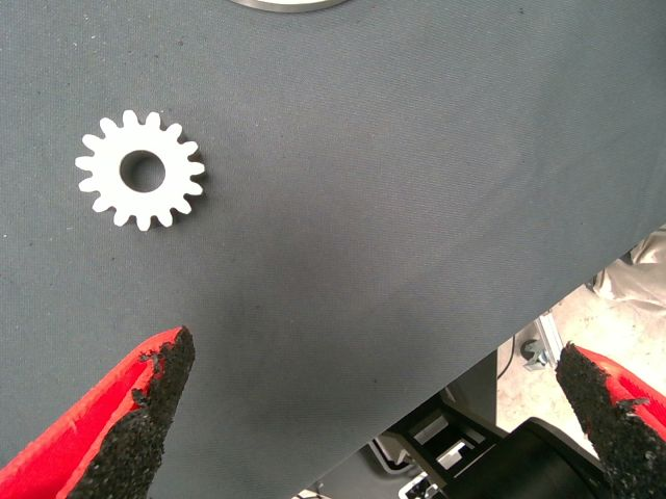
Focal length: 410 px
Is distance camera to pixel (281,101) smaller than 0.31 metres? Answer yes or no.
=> Yes
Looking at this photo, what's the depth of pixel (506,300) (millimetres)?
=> 222 millimetres
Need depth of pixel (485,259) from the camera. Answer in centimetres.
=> 21.5 centimetres
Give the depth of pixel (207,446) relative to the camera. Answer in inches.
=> 7.1 inches
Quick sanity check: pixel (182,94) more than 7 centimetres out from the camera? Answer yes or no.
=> Yes
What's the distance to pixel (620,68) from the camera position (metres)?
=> 0.228 metres
